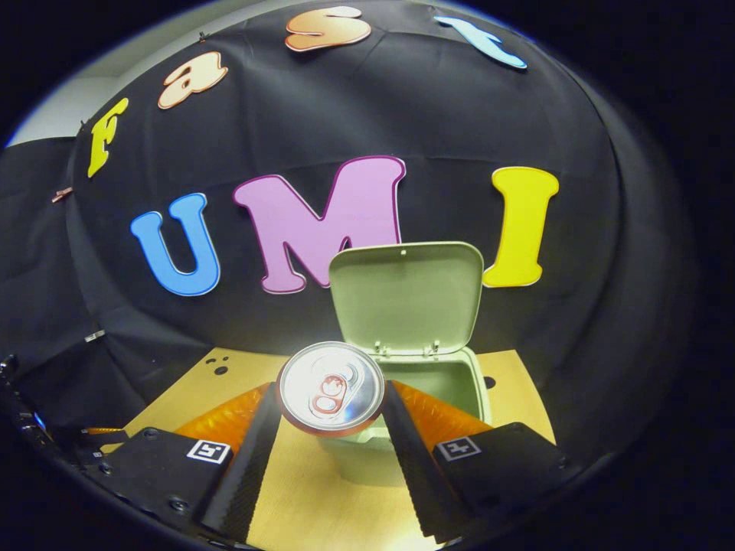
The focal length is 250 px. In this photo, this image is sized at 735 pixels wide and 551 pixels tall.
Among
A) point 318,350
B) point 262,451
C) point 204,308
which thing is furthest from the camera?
point 204,308

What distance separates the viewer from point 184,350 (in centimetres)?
73.8

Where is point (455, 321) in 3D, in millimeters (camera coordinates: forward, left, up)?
(317, -122, -68)

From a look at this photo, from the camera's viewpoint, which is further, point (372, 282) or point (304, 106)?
point (304, 106)

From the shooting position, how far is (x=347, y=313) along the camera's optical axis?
1.098 ft

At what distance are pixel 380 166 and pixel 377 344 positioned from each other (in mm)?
338

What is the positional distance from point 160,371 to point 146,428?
2.977 ft

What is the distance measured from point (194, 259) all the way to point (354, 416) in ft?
1.99

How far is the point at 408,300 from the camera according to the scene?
0.31 metres

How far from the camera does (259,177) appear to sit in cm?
41.8

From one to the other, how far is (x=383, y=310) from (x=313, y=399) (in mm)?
219

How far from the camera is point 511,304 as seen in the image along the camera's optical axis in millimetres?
529

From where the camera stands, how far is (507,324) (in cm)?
56.7

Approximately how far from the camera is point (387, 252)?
280 mm

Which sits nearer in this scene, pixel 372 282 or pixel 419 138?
pixel 372 282

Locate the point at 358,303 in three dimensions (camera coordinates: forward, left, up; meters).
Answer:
(0.323, 0.011, -0.041)

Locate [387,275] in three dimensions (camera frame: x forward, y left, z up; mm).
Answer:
(296, -25, 1)

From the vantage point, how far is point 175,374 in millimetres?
654

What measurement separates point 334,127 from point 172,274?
589mm

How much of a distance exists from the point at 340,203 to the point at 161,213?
0.47 m

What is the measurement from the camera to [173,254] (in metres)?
0.51

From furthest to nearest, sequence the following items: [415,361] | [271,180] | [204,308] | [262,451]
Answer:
1. [204,308]
2. [271,180]
3. [415,361]
4. [262,451]
